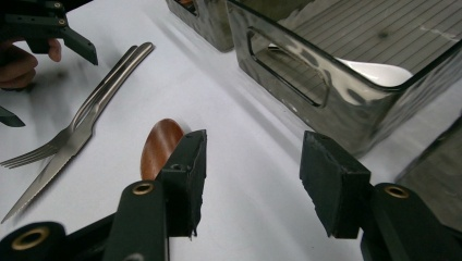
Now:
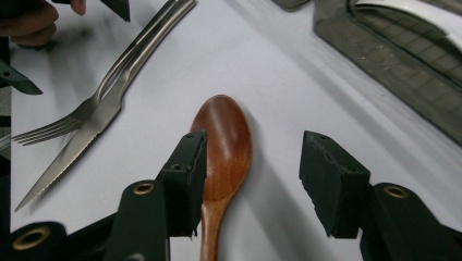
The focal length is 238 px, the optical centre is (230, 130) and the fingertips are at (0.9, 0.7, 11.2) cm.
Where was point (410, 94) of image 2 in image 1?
[301, 110]
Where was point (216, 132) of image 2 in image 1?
[163, 147]
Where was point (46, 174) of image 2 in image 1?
[28, 191]
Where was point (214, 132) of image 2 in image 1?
[162, 147]
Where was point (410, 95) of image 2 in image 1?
[301, 111]
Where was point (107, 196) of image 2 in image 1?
[80, 204]
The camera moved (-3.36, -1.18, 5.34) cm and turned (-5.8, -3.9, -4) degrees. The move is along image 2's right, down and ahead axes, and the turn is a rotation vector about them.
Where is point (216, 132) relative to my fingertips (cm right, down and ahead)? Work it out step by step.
Same point in image 1: (163, 147)
Lens distortion: small
Corrected for the turn = (163, 147) rotated by (5.8, 3.9, 4) degrees = (180, 119)
Parallax in x = 180 − 216 = -36 px
Pixels from centre = 180 − 230 = -50 px
Depth = (focal length × move right − pixels from centre × move ahead) / parallax = (238 × (-3.36) − (-50) × 5.34) / (-36) = (-799.68 − (-267)) / (-36) = -532.68 / (-36) = 14.8 cm
Right of the camera = (x − centre x) × depth / focal length = (216 − 230) × 14.8 / 238 = -0.9 cm
Down from the camera = (y − centre y) × depth / focal length = (132 − 130) × 14.8 / 238 = 0.1 cm
From the fingertips = (right, down, depth) − fingertips = (-0.9, 0.1, 14.8) − (0.9, 0.7, 11.2) = (-1.8, -0.6, 3.6) cm
Between the fingers? no
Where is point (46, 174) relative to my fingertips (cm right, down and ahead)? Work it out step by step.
Same point in image 1: (28, 191)
Lens distortion: small
Corrected for the turn = (28, 191) rotated by (5.8, 3.9, 4) degrees = (55, 151)
Parallax in y = 151 − 174 = -23 px
Pixels from centre = 151 − 130 = 21 px
Depth = (focal length × move down − pixels from centre × move ahead) / parallax = (238 × (-1.18) − 21 × 5.34) / (-23) = (-280.84 − 112.14) / (-23) = -392.98 / (-23) = 17.1 cm
Right of the camera ≈ -13.4 cm
Down from the camera ≈ 3.2 cm
From the fingertips = (right, down, depth) − fingertips = (-13.4, 3.2, 17.1) − (0.9, 0.7, 11.2) = (-14.3, 2.5, 5.9) cm
Between the fingers? no
